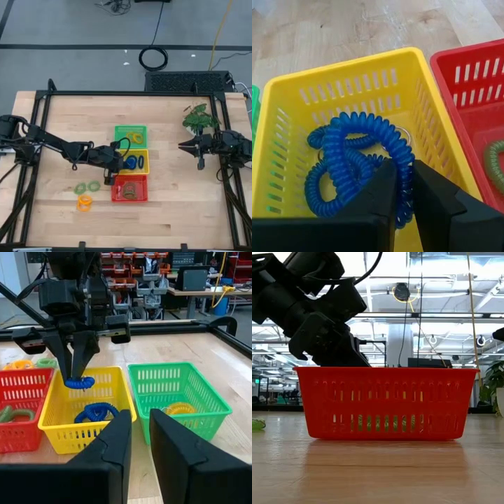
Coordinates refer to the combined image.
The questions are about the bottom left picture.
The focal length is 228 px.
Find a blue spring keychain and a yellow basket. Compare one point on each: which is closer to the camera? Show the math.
Blue spring keychain: pixel (78, 383), depth ≈ 31.3 cm
Yellow basket: pixel (59, 435), depth ≈ 25.6 cm
Compare the depths: 25.6 < 31.3
Closer: yellow basket
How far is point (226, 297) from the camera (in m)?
2.195
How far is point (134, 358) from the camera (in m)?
0.552
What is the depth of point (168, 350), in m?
0.595
